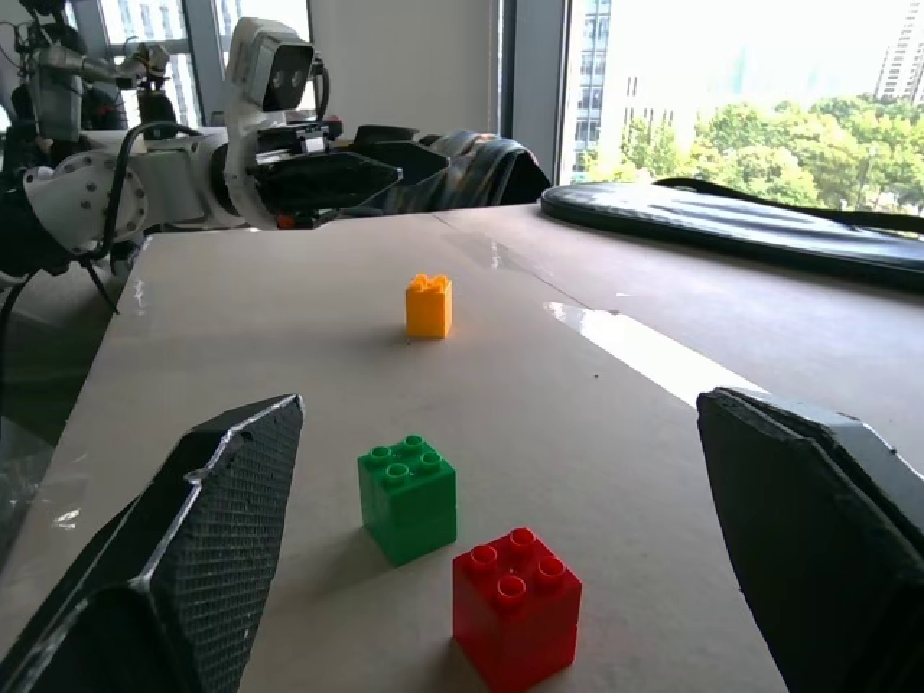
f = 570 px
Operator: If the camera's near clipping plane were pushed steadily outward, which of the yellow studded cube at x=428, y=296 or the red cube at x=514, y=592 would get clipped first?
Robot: The red cube
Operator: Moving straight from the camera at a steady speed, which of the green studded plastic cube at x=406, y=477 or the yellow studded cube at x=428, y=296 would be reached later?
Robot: The yellow studded cube
